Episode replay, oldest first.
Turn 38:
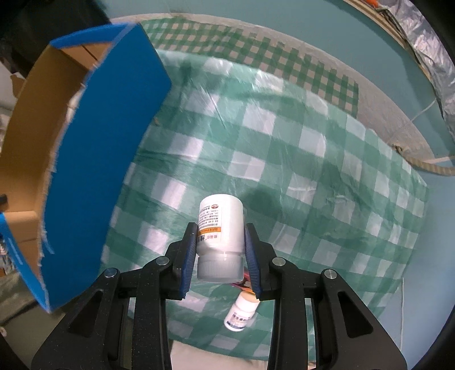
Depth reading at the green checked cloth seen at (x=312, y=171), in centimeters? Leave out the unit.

18.0

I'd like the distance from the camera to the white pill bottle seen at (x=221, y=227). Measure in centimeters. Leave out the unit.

10.0

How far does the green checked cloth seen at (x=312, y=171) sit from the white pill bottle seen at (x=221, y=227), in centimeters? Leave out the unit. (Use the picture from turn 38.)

13.7

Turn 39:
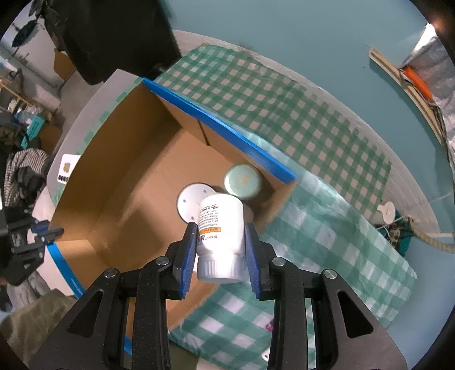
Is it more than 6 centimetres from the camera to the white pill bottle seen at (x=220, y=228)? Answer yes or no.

yes

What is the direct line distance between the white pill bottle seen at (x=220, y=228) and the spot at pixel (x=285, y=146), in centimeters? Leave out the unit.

58.0

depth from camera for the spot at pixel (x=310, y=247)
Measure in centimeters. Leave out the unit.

23.4

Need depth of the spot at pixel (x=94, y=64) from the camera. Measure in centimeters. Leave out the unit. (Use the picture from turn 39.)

55.5

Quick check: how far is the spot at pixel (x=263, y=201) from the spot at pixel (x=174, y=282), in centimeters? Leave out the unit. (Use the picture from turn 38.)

13.6

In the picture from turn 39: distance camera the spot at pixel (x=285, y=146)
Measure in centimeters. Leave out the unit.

60.1

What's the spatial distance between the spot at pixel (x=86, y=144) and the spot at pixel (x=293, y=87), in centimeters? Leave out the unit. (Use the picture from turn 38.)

23.1

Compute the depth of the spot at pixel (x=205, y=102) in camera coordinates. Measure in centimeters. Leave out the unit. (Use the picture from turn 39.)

68.0

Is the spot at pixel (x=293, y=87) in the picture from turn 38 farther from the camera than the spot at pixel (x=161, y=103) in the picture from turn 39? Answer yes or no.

no

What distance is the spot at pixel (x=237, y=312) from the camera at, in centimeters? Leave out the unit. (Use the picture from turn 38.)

15.4

